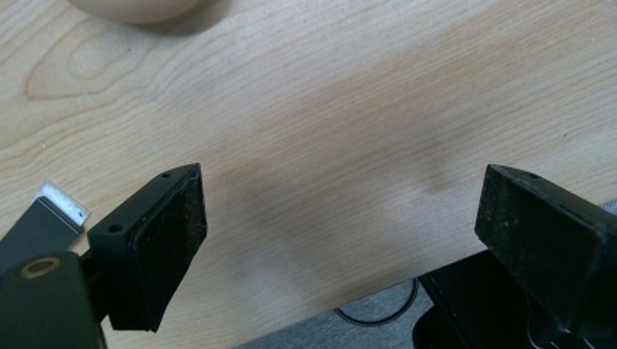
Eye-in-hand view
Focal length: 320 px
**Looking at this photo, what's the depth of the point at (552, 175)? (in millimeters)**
113 mm.

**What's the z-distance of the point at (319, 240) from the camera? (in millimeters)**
About 124 mm from the camera.

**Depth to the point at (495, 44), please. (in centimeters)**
Its depth is about 10.4 cm.

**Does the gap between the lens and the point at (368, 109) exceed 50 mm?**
yes

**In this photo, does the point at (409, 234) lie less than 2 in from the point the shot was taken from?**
no

